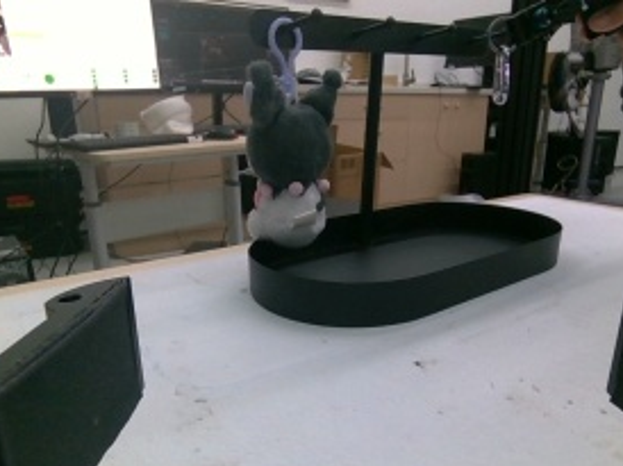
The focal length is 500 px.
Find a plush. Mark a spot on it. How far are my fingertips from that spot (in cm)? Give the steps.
Where the fingertips would meet: at (367, 305), depth ~ 11.4 cm
Plush: at (289, 139), depth ~ 33.4 cm
Forward = object depth - fingertip depth = 33.4 - 11.4 = 22.0 cm
Right of the fingertips ~ -3.4 cm
Down from the fingertips ~ -9.8 cm
Distance = sqrt(forward**2 + right**2 + down**2) = sqrt(22.0**2 + (-3.4)**2 + (-9.8)**2) = 24.3 cm
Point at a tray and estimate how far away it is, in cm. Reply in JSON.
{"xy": [403, 262], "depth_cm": 42.3}
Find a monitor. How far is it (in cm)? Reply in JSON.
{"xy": [26, 48], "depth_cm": 139.4}
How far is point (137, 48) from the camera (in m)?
1.600
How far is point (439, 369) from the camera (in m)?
0.261
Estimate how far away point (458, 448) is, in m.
0.201
